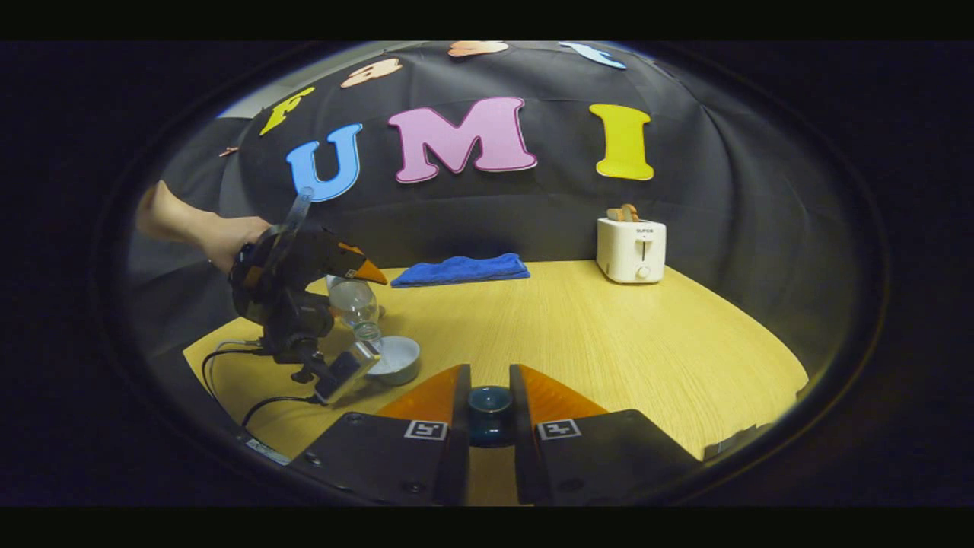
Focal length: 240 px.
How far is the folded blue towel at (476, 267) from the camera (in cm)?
69.3
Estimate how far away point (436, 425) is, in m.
0.07
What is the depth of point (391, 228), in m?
0.69
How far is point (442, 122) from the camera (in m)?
0.53
